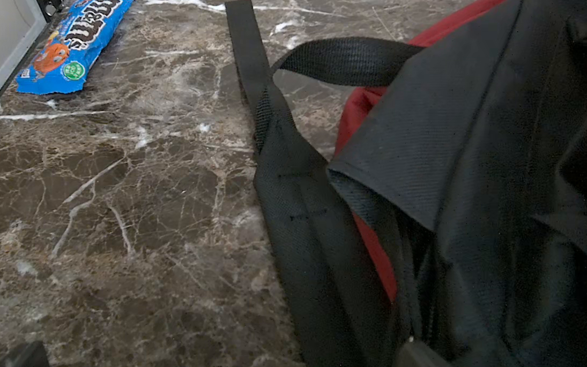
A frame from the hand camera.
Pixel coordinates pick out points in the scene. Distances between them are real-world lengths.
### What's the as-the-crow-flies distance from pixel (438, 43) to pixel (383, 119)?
Pixel (438, 43) and pixel (383, 119) sit about 6.0 cm from each other.

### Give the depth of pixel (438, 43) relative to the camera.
The depth of pixel (438, 43) is 18.8 cm.

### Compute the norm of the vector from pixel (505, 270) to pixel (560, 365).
In the real scene, pixel (505, 270) and pixel (560, 365) are separated by 2.8 cm, point to point.

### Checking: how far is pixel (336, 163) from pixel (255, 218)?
A string stretched from pixel (336, 163) to pixel (255, 218) would measure 7.5 cm.

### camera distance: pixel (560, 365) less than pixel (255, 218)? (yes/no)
Yes

